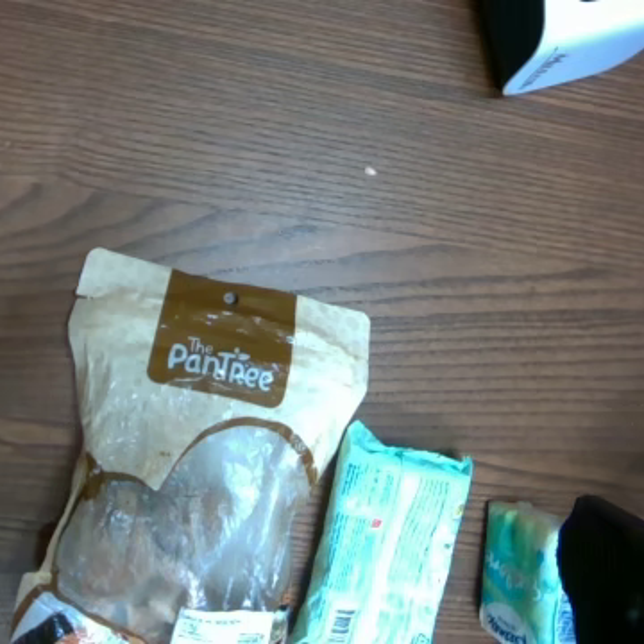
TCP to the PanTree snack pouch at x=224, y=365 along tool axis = 0.18 m
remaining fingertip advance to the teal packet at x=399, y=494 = 0.16 m
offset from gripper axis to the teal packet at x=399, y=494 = 0.08 m right / 0.14 m down
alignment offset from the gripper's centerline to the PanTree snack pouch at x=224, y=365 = 0.01 m left / 0.07 m down
